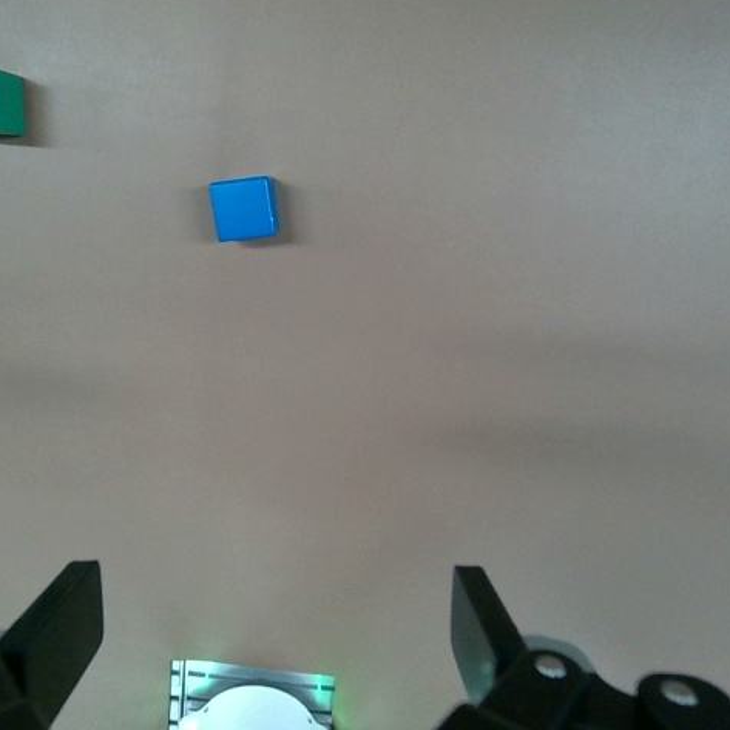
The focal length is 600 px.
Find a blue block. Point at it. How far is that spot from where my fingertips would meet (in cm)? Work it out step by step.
Where the fingertips would meet: pixel (284, 579), depth: about 16.4 cm
Blue block: pixel (246, 206), depth: about 50.4 cm
Forward = object depth - fingertip depth = 50.4 - 16.4 = 34.0 cm
Right of the fingertips: about -5.5 cm
Down from the fingertips: about -19.2 cm
Straight-line distance = sqrt(forward^2 + right^2 + down^2) = sqrt(34.0^2 + (-5.5)^2 + (-19.2)^2) = 39.4 cm
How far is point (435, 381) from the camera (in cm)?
59.6
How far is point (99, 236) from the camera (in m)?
0.56
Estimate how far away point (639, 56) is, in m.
0.50
